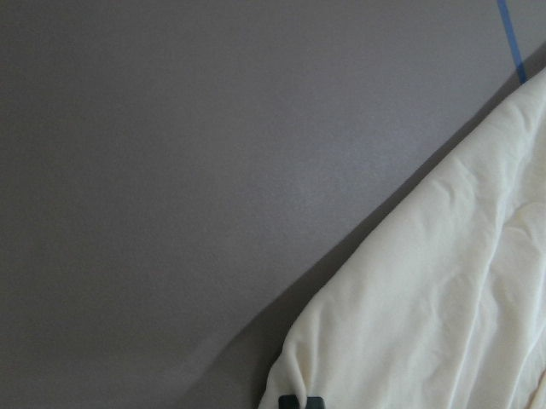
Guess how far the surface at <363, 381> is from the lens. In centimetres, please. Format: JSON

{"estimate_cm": 18.1}

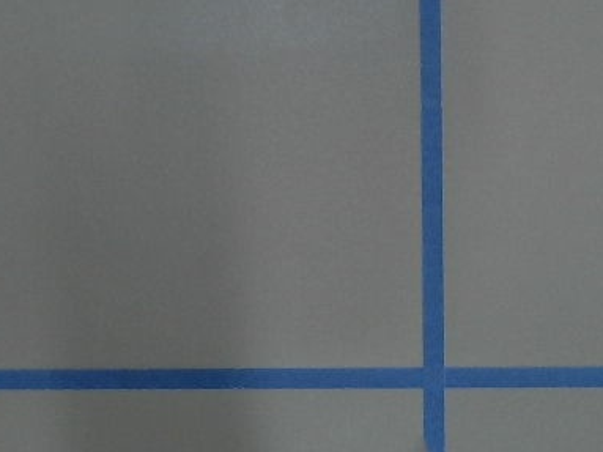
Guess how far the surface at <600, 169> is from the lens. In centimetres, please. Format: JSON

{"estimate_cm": 34.7}

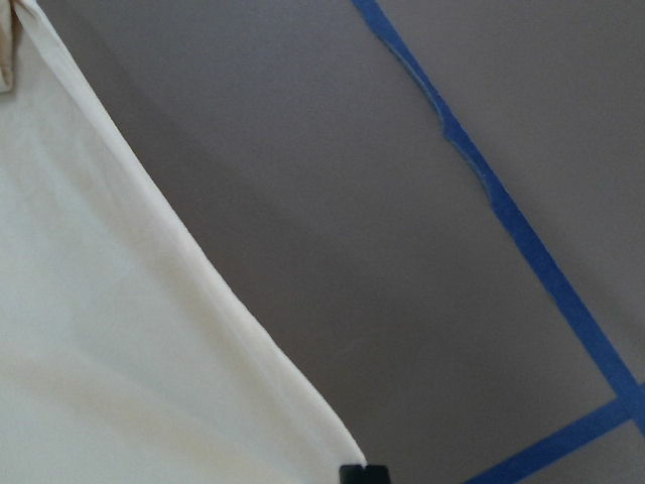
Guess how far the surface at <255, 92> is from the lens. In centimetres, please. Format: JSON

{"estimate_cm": 24.0}

